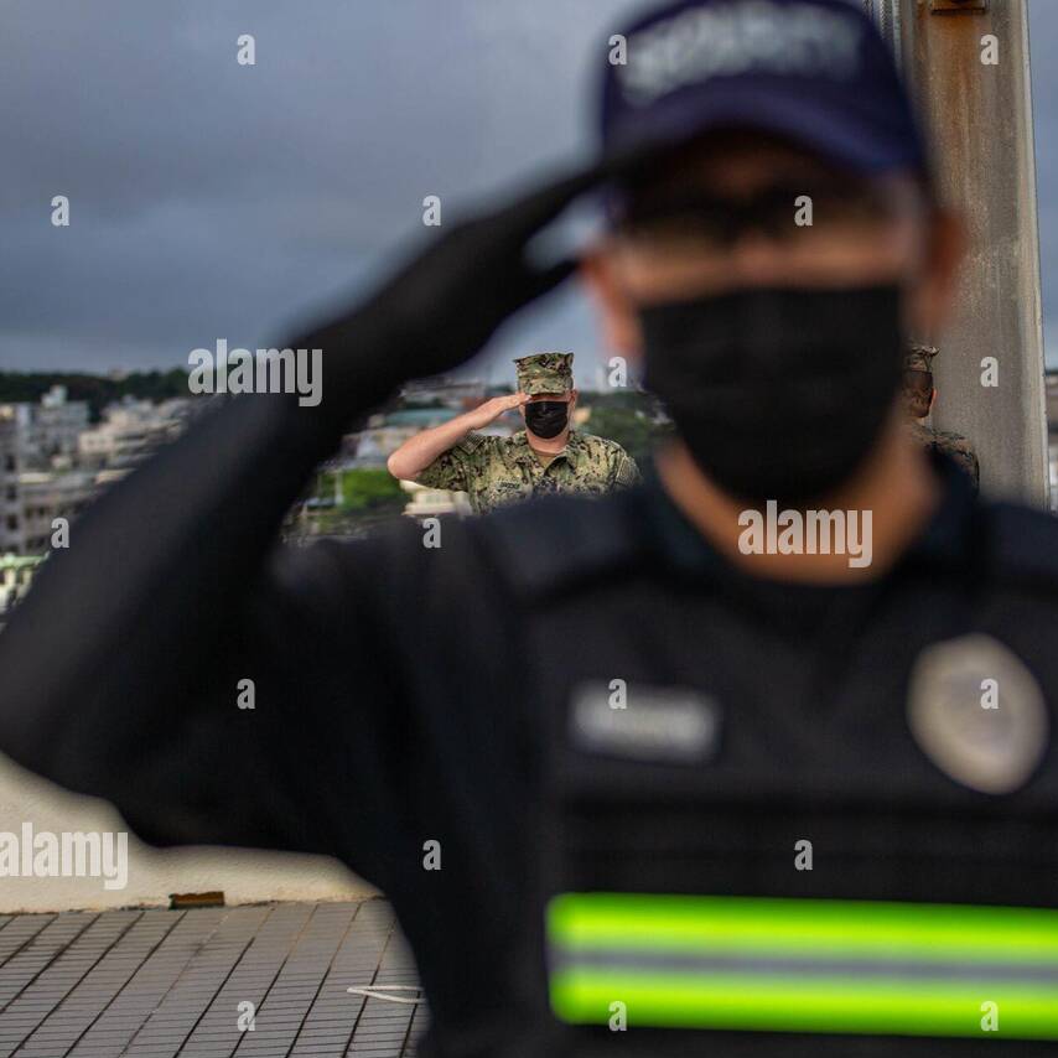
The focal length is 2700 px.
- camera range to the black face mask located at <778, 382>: 1.45 m.
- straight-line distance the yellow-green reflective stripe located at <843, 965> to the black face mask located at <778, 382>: 0.31 m.
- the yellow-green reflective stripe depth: 1.43 m.
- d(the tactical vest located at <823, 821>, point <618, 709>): 0.13 m.
